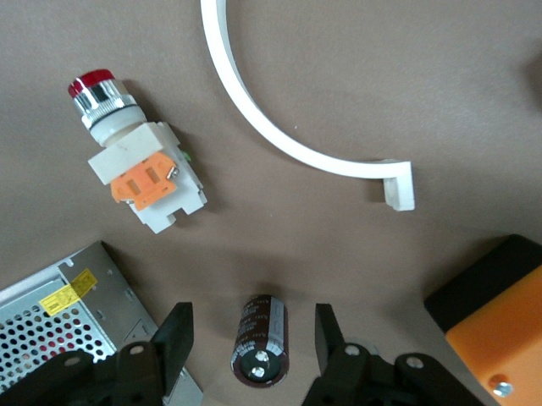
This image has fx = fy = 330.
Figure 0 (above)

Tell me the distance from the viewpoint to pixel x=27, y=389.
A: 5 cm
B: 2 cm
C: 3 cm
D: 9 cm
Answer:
D
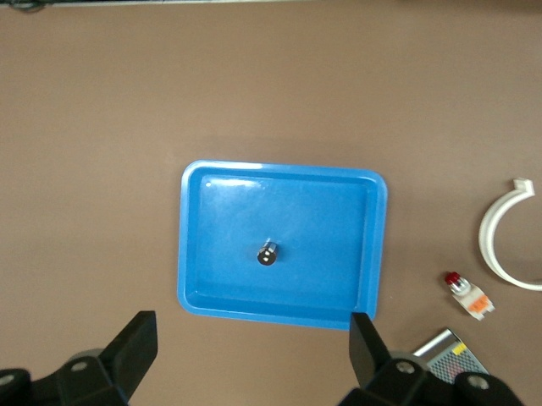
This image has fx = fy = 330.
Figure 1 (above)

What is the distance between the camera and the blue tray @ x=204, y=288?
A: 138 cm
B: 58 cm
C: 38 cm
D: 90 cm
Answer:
B
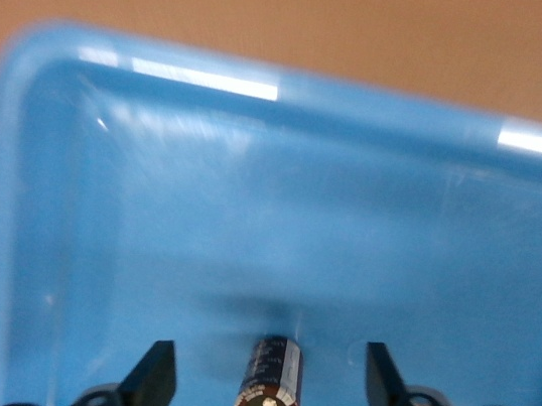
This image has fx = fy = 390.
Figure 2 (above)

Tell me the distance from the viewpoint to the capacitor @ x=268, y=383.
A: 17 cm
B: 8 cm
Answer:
A
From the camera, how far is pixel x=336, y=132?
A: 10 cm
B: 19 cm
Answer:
B
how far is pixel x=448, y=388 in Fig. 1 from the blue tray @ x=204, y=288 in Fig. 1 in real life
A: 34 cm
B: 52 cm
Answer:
B
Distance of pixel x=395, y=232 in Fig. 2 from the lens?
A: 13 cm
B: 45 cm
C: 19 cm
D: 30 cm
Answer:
C
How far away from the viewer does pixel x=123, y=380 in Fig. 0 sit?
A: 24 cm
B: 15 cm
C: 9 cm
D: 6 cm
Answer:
C
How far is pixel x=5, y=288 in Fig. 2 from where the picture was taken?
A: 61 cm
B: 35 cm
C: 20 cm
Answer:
C
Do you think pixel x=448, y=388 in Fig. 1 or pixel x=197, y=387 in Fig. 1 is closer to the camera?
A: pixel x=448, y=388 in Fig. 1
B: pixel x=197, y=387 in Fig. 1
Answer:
A
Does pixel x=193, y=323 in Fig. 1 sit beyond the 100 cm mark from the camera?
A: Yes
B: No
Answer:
B
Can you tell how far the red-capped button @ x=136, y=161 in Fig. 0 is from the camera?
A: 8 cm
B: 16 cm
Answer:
B
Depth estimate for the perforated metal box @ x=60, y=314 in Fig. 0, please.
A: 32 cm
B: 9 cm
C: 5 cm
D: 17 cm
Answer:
D
